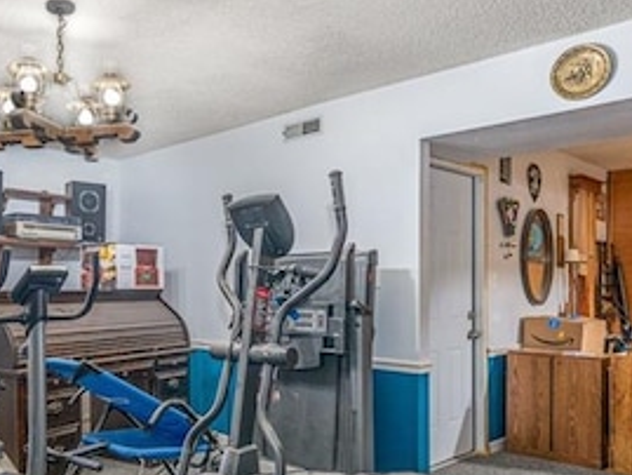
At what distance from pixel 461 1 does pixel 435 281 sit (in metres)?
2.10

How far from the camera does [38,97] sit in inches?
111

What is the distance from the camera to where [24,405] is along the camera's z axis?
3.78 metres

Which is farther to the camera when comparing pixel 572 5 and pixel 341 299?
pixel 341 299

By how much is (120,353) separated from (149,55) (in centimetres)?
216

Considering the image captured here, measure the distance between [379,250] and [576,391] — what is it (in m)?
1.86

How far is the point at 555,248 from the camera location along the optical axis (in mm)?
6295

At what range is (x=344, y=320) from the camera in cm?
393

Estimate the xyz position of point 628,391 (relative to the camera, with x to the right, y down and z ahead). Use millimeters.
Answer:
(2053, 1073, 4818)

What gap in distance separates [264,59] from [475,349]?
9.00 ft

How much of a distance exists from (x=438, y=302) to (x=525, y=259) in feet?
4.45

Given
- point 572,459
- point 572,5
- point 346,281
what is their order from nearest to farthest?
point 572,5 → point 346,281 → point 572,459

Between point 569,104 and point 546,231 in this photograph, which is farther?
point 546,231

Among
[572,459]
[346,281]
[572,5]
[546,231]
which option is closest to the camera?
[572,5]

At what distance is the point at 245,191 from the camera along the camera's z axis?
5.13 metres

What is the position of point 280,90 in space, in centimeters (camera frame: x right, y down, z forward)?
(-27, -94, 434)

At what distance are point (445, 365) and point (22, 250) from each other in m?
3.51

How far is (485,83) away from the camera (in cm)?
405

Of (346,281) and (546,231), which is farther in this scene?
(546,231)

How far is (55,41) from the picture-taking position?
319cm

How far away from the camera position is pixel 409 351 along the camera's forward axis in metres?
4.30

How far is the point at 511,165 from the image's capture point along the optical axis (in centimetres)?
566

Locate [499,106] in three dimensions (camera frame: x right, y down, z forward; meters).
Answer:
(0.98, -0.71, 3.99)
